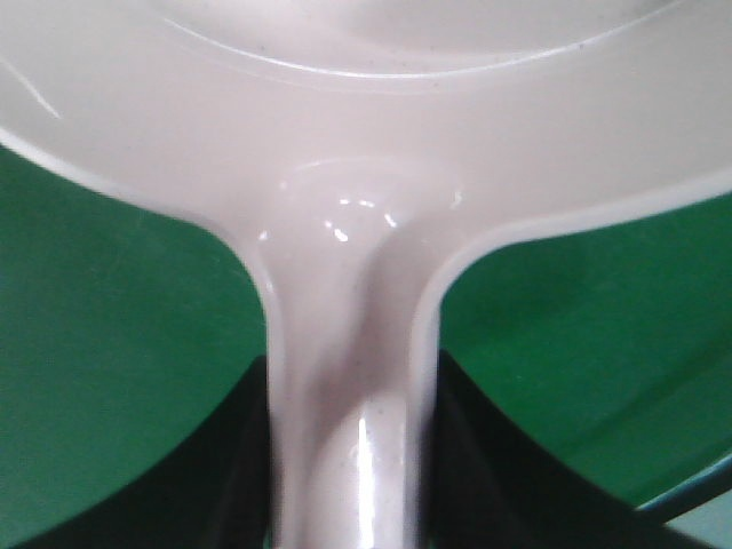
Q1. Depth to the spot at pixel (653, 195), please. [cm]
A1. roughly 12.7 centimeters

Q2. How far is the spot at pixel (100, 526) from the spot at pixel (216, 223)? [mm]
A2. roughly 58 millimeters

